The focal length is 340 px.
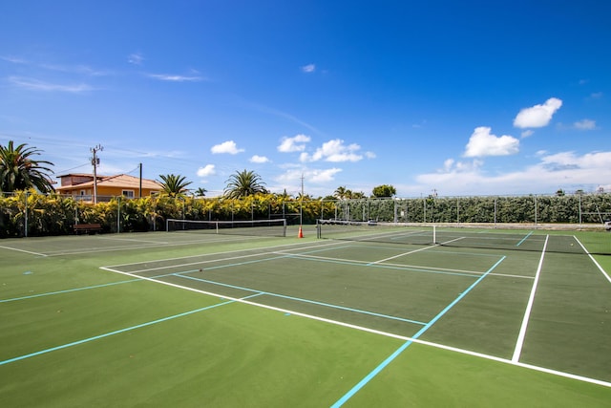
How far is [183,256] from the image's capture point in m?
14.1

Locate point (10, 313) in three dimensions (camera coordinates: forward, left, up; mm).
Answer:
(6328, 5485, -2045)

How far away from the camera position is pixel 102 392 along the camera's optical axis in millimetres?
3691

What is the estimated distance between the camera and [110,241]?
2092 cm

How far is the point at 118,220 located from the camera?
2880 cm

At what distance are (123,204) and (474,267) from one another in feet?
91.7

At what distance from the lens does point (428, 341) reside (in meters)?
5.18

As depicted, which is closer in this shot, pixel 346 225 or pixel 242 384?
pixel 242 384

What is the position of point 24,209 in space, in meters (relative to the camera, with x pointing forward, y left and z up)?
(23.55, 19.48, -0.40)

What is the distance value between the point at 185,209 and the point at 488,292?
3108cm

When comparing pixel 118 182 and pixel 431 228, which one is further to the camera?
pixel 118 182

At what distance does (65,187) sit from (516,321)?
6821 cm

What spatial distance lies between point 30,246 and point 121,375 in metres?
18.6

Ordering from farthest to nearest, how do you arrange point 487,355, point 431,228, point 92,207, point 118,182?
point 118,182, point 431,228, point 92,207, point 487,355

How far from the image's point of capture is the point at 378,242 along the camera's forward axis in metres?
21.0

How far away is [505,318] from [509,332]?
754mm

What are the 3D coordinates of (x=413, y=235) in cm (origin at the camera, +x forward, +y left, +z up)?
(2677, -854, -248)

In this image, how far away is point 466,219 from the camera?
39.7 m

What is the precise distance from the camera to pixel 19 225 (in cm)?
2345

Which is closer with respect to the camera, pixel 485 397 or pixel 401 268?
pixel 485 397

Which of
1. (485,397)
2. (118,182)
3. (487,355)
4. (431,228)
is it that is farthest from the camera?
(118,182)

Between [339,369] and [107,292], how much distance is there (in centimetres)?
627

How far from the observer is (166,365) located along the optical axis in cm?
430
